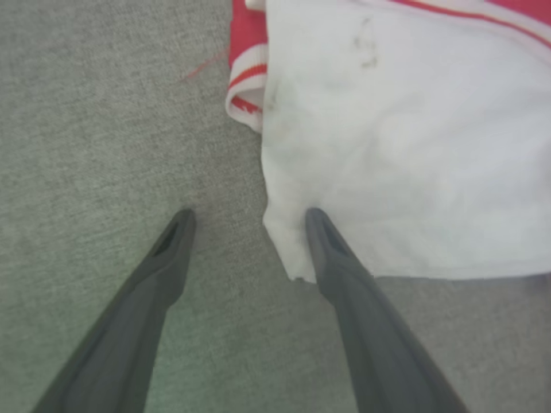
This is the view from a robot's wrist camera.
Prompt: Say the depth of the sleeve located at (412, 160).
Response: That's 0.098 m.

Prompt: distance from camera to the spot at (345, 127)?
Response: Approximately 0.096 m.

Prompt: Quick one: depth of the spot at (364, 225)?
Response: About 0.104 m from the camera.

Prompt: what is distance of the spot at (246, 145) to the camera
Response: I'd estimate 0.103 m.

